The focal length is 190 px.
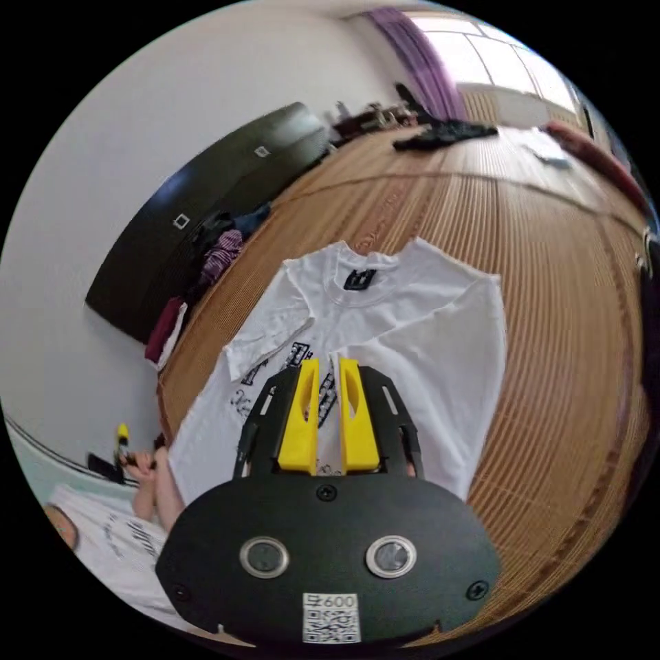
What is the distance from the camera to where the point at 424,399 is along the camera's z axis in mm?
229

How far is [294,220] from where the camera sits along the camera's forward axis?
68.6cm

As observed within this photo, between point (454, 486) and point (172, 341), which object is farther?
point (172, 341)

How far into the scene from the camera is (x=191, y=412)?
0.47 meters

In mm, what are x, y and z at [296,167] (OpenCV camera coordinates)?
(-260, -1457, 1256)

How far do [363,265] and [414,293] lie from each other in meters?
0.13

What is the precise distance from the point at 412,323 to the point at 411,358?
0.182ft

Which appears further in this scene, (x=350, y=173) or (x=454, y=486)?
(x=350, y=173)

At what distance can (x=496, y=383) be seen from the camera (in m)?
0.18

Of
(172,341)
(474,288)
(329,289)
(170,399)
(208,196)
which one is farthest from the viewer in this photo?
(208,196)

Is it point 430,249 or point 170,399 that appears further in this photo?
point 170,399

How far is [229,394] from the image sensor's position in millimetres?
426

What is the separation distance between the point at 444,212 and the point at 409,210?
0.292 ft

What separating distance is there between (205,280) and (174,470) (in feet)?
2.81

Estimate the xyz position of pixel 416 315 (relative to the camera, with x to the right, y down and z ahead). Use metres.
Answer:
(0.138, -0.037, 0.281)

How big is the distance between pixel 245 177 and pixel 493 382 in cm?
173.2

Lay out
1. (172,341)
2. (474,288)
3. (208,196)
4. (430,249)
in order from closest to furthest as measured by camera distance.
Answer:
(474,288) < (430,249) < (172,341) < (208,196)

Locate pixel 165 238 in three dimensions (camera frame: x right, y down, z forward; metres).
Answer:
(-1.056, -0.658, 0.898)

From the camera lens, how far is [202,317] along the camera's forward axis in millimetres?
729

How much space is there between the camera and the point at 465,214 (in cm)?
30.6

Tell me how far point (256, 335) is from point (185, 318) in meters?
0.69

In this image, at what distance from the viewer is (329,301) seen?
38.7 centimetres

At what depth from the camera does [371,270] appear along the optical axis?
355 mm
